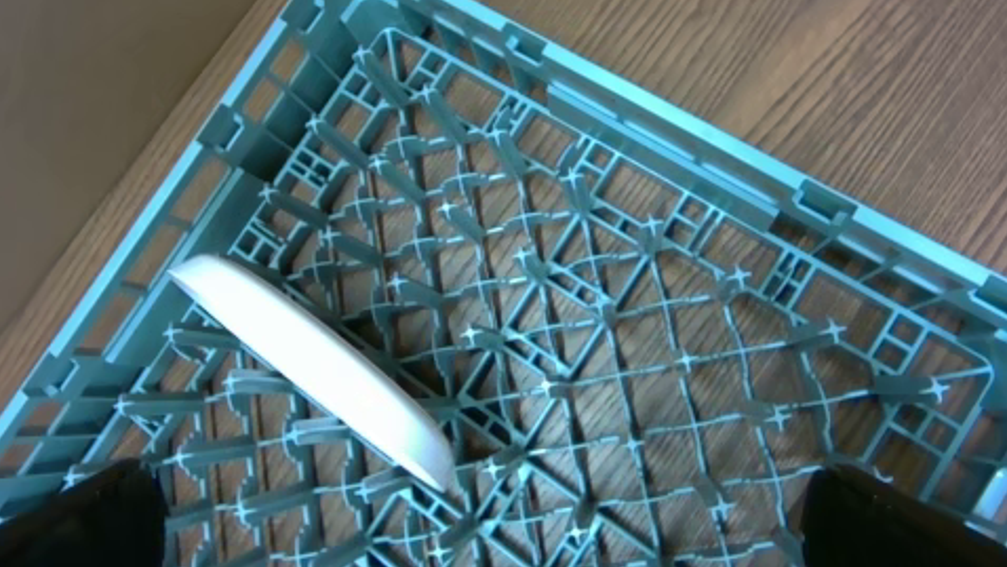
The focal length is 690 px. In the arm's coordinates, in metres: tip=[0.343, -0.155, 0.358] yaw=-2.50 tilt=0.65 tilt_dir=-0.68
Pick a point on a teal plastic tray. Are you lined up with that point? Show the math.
Teal plastic tray: pixel (668, 327)
Where the gripper would land if it went straight down: (589, 411)
Offset right in the image ≈ 0.052 m
Offset up in the image ≈ 0.052 m
Image right, in the arm's axes = (cos(yaw), sin(yaw)) = (cos(-2.50), sin(-2.50)) = (-0.801, -0.598)
Image up, in the arm's axes = (-sin(yaw), cos(yaw)) = (0.598, -0.801)
Move = offset right × image right + offset up × image up = 0.052 × (-0.801, -0.598) + 0.052 × (0.598, -0.801) = (-0.011, -0.073) m
New position = tip + move = (0.343, -0.155) + (-0.011, -0.073) = (0.332, -0.228) m
Length of the move = √((-0.011)² + (-0.073)²) = 0.074 m
Lined up (within 0.02 m)? 0.074 ≥ 0.02, so no
